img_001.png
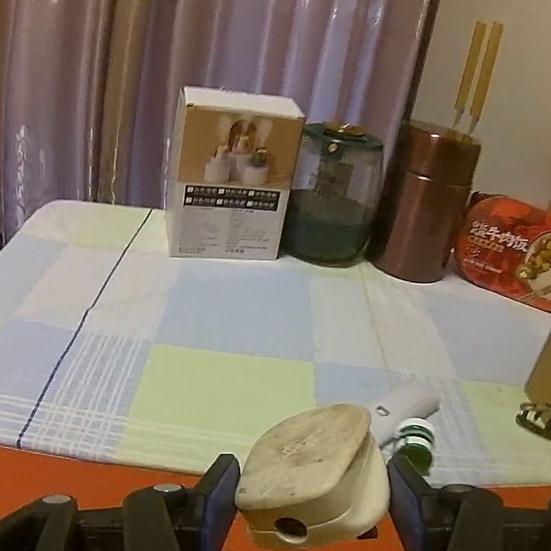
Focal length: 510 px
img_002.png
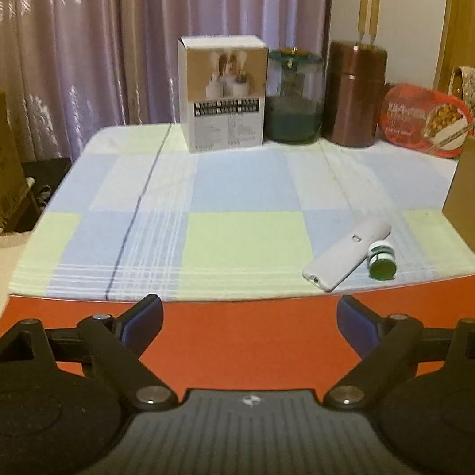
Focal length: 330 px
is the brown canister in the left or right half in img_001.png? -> right
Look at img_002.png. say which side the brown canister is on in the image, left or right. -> right
